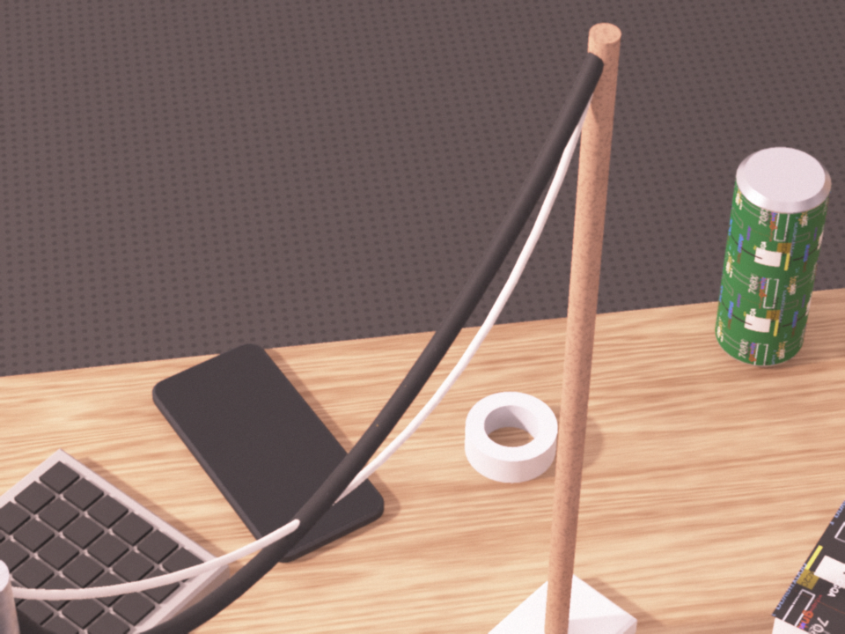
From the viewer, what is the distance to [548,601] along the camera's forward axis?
4.178 feet

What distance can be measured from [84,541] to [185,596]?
0.220 feet

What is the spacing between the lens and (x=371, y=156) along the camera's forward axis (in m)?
2.565

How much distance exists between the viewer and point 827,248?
2476 mm

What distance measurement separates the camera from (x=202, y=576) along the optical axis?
4.337 feet

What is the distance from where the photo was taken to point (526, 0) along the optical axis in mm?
2745

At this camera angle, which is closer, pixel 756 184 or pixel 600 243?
pixel 600 243

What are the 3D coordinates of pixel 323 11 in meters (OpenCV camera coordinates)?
(-0.110, -0.341, 2.729)

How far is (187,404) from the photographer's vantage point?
55.70 inches

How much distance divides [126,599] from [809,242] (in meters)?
0.428

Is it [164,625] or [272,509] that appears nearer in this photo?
[164,625]

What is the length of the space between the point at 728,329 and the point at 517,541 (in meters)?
0.190

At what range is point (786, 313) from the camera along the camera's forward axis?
55.71 inches

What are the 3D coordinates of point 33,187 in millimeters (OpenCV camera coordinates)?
(-401, -133, 2526)

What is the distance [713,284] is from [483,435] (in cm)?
108.8

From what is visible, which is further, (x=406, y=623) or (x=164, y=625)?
(x=406, y=623)

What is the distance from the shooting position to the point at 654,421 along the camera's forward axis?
1420 mm
